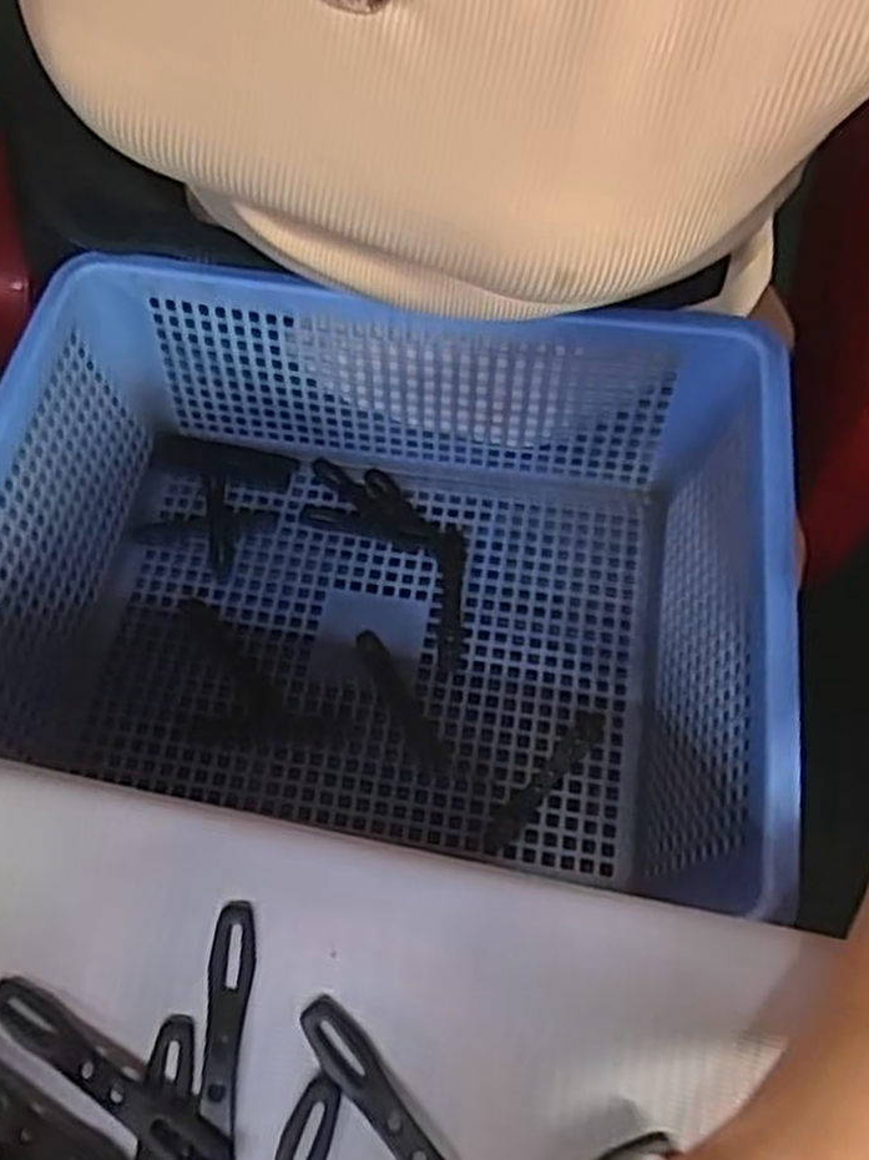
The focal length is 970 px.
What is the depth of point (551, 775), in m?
0.40
